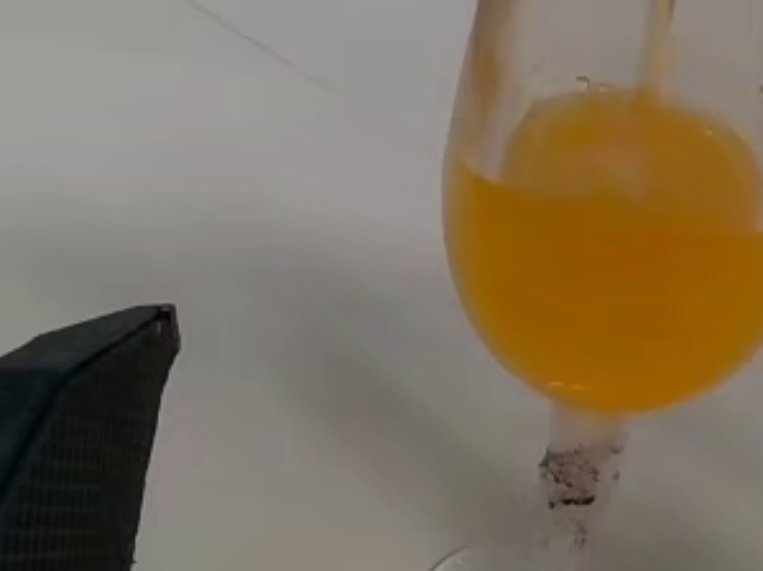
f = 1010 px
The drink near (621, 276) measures 5.7 centimeters across.
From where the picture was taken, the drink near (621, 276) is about 16.8 centimeters away.
